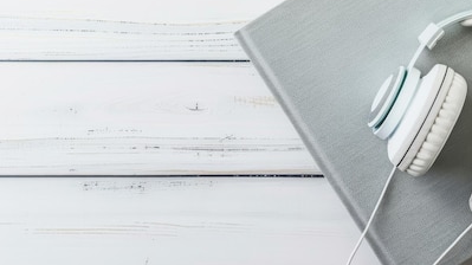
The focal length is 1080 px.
physical length of the headphone ear cup located at (428,121)	7 cm
the headphone ear cup located at (428,121)–the headphone padding located at (440,128) distance	1 cm
object length the headphone padding located at (440,128)	7 cm
